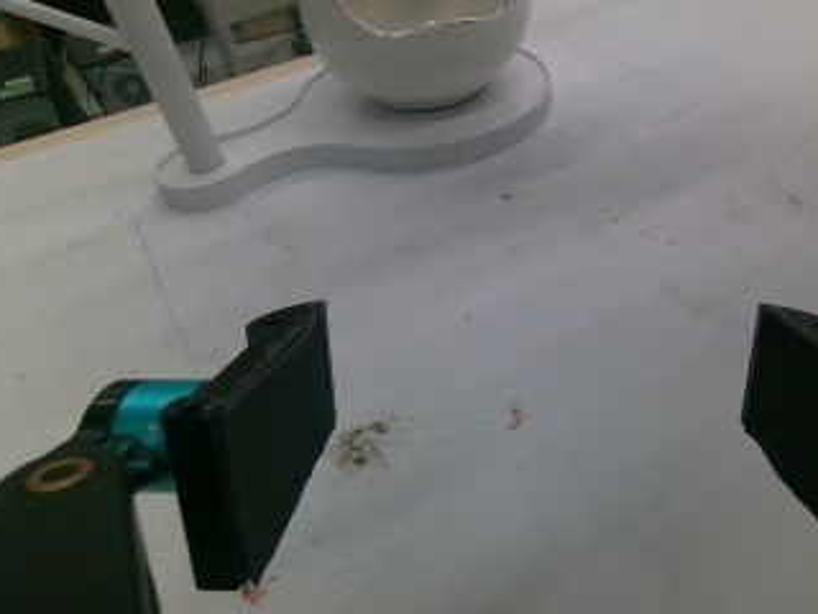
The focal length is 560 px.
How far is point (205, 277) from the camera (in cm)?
26.8
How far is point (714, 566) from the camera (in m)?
0.158
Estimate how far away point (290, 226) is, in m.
0.294
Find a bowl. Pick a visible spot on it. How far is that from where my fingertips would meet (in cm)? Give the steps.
Where the fingertips would meet: pixel (533, 344), depth ≈ 11.4 cm
Bowl: pixel (415, 52), depth ≈ 29.2 cm
Ahead = object depth - fingertip depth = 29.2 - 11.4 = 17.8 cm
Right of the fingertips ≈ -4.7 cm
Down from the fingertips ≈ -14.2 cm
Straight-line distance = √(ahead² + right² + down²) = √(17.8² + (-4.7)² + (-14.2)²) = 23.3 cm
